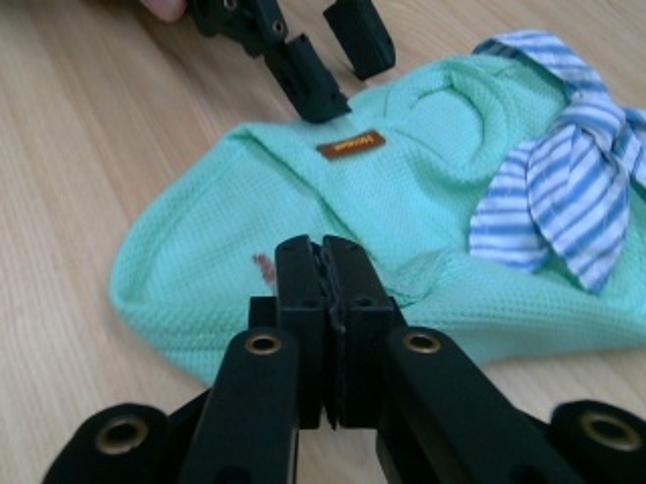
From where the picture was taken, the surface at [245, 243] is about 17.2 centimeters away.
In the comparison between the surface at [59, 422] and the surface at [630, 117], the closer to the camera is the surface at [59, 422].
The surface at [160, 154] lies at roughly 19.2 centimeters from the camera.
